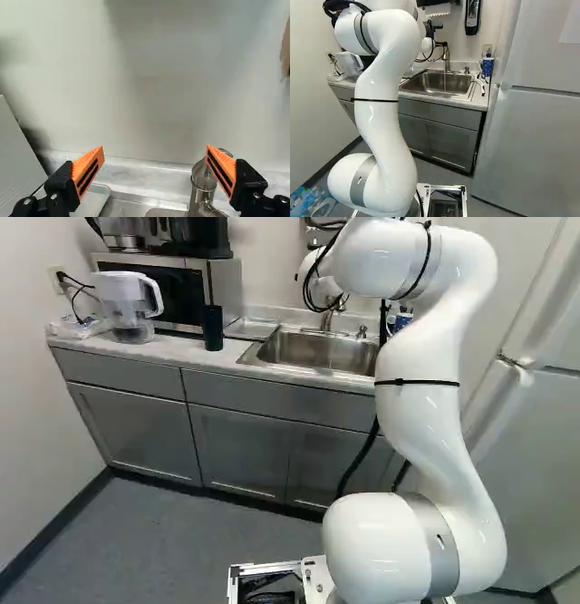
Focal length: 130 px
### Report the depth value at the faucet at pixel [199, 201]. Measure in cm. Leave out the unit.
22.4

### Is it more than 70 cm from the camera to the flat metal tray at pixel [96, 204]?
nope

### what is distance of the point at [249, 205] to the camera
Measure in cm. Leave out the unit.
8.4

